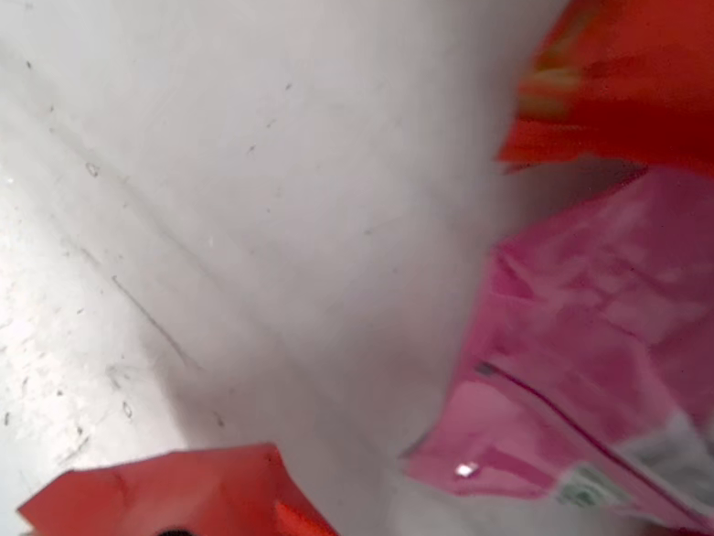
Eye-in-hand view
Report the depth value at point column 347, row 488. around 0.154 metres
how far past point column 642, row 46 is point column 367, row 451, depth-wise around 0.038 metres
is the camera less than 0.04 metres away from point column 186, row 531 no
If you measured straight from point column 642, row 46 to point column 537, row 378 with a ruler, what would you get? around 0.056 metres
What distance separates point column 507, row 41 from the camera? around 0.142 metres
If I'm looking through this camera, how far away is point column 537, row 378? around 0.124 metres
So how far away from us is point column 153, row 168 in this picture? around 0.128 metres
